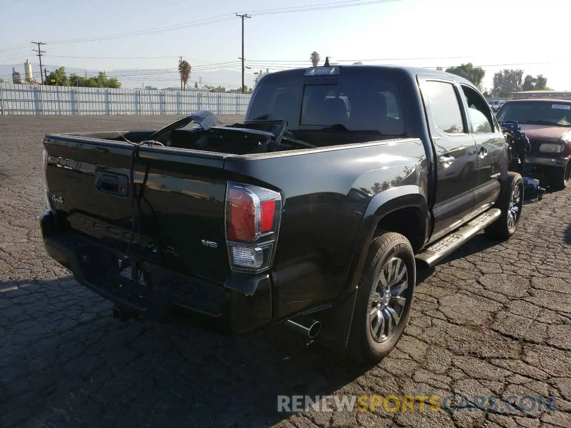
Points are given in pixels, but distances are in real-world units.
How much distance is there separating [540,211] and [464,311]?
15.5ft

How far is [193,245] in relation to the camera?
2.58 m

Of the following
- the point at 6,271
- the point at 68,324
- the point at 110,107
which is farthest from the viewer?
the point at 110,107

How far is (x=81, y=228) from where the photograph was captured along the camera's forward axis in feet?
11.0

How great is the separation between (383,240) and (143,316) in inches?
63.0

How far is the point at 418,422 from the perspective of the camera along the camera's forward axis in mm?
2754

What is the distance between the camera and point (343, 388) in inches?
121

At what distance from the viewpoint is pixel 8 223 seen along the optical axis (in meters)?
6.42

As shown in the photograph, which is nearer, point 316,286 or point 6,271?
point 316,286

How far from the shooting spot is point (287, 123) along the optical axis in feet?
14.0

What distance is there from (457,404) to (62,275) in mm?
3763

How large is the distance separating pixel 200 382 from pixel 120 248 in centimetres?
101

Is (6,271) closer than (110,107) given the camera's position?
Yes

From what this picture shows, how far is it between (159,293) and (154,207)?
0.49 m

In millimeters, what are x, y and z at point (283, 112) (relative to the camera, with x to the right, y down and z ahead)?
(-19, -970, 4598)

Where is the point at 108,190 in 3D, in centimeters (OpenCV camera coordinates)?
(-109, -14, 294)

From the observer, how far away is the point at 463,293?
15.0 feet

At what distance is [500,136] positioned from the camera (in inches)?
220

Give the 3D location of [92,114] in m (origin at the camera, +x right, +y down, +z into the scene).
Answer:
(-15.84, -8.21, 39.47)

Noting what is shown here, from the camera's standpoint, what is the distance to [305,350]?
11.5ft

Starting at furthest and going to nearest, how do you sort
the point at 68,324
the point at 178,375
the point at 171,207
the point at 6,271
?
the point at 6,271
the point at 68,324
the point at 178,375
the point at 171,207

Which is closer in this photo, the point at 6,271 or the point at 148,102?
the point at 6,271

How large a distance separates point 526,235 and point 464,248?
1.16 meters
